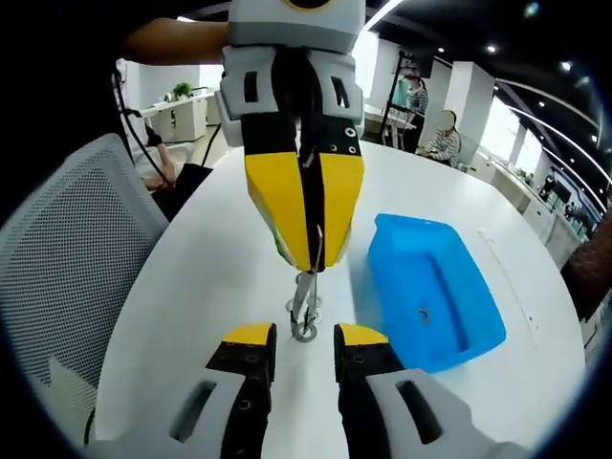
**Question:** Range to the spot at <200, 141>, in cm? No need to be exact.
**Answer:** I'd estimate 263 centimetres.

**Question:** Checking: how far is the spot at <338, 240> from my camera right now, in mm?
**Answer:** I'd say 79 millimetres.

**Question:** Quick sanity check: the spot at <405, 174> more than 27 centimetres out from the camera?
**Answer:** yes

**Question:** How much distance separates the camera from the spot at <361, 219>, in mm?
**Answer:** Roughly 292 millimetres from the viewpoint.

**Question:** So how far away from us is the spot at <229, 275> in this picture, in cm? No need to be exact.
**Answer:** Close to 19 centimetres.

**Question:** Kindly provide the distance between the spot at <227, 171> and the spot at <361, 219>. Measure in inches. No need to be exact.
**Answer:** Roughly 10 inches.

